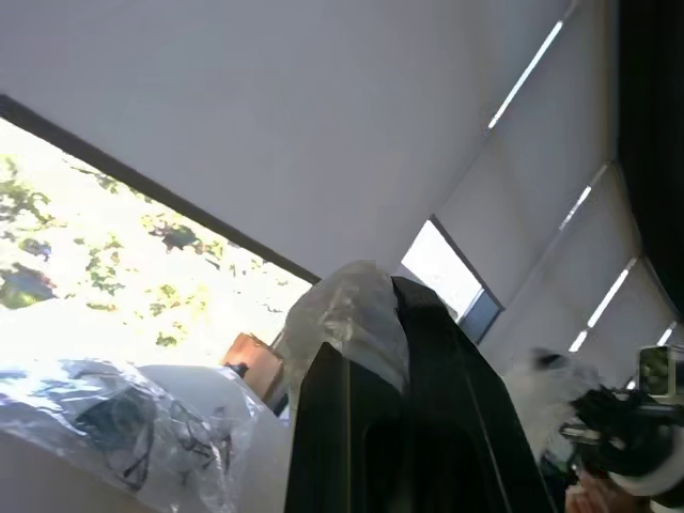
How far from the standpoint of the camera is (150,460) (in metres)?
0.474

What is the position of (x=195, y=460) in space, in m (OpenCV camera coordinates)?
(-0.182, 0.246, 0.508)

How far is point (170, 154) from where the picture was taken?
0.873 meters

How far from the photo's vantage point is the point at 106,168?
0.837 meters

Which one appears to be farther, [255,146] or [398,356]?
[255,146]

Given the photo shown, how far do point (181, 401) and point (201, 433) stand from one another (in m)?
0.074

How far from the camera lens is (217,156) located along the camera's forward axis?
92.7 centimetres

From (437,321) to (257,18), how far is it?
3.080 ft

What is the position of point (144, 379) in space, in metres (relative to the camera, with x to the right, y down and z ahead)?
(-0.287, 0.175, 0.601)

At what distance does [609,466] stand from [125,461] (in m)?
0.461

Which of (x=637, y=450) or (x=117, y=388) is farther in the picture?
(x=117, y=388)

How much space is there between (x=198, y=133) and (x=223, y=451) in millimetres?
632

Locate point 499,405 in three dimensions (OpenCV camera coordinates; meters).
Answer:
(0.023, 0.022, 0.062)

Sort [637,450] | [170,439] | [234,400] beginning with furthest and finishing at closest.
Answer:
[234,400] → [170,439] → [637,450]

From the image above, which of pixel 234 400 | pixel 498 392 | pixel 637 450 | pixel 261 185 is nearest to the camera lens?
pixel 498 392

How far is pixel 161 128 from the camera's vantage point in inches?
33.25

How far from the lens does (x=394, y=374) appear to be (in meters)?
0.066

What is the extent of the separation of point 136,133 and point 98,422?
568 millimetres

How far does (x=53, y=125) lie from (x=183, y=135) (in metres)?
0.225

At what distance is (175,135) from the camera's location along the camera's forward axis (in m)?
0.863

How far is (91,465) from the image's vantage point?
1.418ft

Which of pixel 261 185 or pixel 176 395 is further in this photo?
pixel 261 185

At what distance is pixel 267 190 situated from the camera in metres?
1.027
